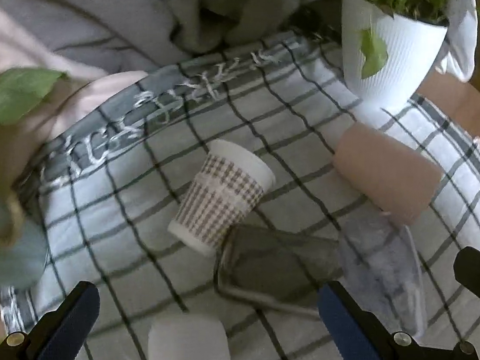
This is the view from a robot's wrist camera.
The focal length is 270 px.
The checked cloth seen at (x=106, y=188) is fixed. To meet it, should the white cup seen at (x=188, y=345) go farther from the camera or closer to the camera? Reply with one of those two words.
farther
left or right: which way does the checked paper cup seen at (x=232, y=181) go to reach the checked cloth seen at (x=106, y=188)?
left
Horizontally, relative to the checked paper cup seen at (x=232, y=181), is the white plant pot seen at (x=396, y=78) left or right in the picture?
right
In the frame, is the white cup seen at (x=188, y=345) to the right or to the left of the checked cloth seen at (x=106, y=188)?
right
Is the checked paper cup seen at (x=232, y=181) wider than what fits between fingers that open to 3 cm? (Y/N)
Y
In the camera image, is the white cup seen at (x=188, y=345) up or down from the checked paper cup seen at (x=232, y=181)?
down
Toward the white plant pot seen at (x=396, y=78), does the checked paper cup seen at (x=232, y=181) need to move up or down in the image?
up
